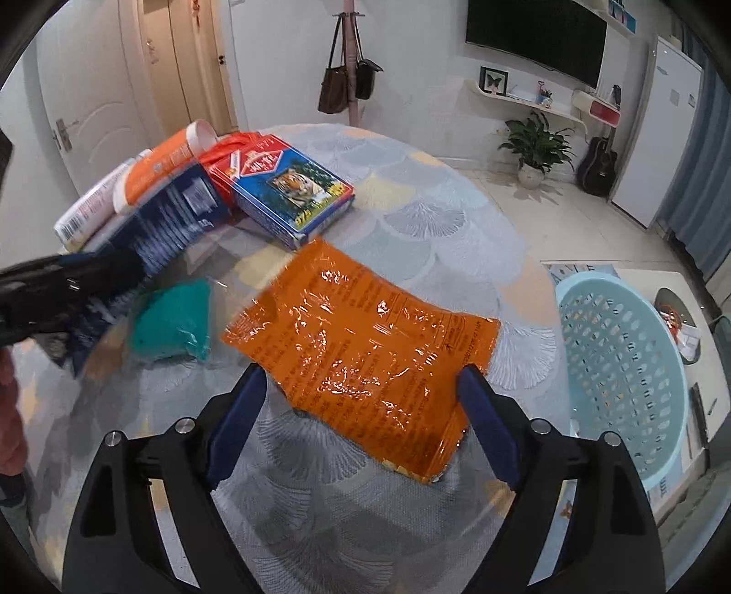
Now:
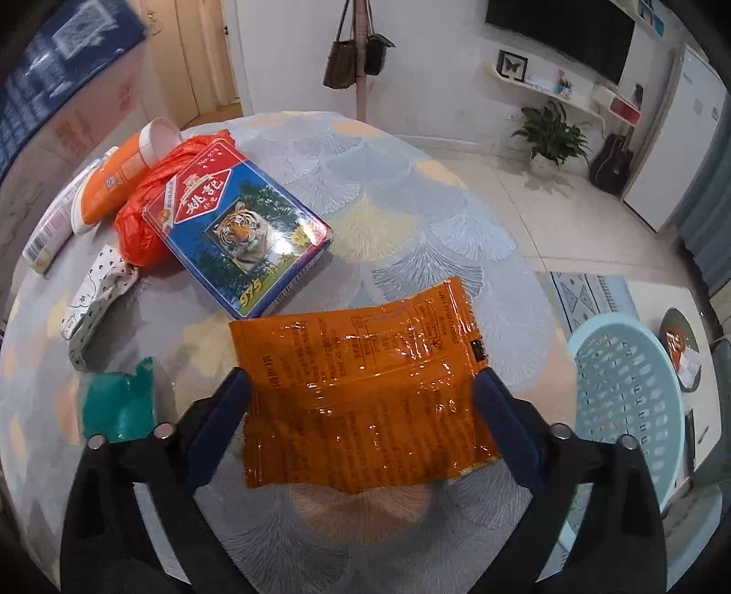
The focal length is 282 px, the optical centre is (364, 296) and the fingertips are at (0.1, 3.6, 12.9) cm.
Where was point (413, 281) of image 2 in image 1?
[414, 219]
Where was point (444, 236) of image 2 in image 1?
[435, 195]
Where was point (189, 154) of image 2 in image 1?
[237, 143]
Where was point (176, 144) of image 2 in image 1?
[216, 141]
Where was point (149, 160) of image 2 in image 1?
[195, 150]
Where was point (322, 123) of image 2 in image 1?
[333, 130]
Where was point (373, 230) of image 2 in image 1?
[381, 193]
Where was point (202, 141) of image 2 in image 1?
[246, 136]
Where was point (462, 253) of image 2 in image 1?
[448, 204]
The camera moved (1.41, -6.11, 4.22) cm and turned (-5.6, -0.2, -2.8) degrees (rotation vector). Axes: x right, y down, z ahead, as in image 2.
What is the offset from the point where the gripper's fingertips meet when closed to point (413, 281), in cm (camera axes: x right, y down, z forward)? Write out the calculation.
Match in image 1: (414, 219)
Lens distortion: small
Corrected for the turn = (414, 219) rotated by (5.6, 0.2, 2.8) degrees = (421, 191)
Parallax in y = 191 - 281 = -90 px
Pixels from centre = 191 - 296 = -105 px
Depth = (focal length * move down - pixels from centre * move ahead) / parallax = (282 * (-6.11) - (-105) * 4.22) / (-90) = (-1723.02 - (-443.1)) / (-90) = -1279.92 / (-90) = 14.2 cm
Right of the camera = (x - centre x) * depth / focal length = (413 - 364) * 14.2 / 282 = 2.5 cm
Down from the camera = (y - centre y) * depth / focal length = (281 - 296) * 14.2 / 282 = -0.8 cm
From the fingertips = (right, down, depth) - fingertips = (2.5, -0.8, 14.2) - (0.1, 3.6, 12.9) = (2.4, -4.4, 1.3) cm
Between the fingers? no
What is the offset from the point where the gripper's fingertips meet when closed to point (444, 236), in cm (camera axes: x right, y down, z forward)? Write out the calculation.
Match in image 1: (435, 195)
Lens distortion: too large to triangulate
Depth by eye: about 15.2 cm
Right of the camera: about 4.5 cm
Down from the camera: about -3.4 cm
From the fingertips = (right, down, depth) - fingertips = (4.5, -3.4, 15.2) - (0.1, 3.6, 12.9) = (4.4, -7.0, 2.3) cm
Between the fingers? no
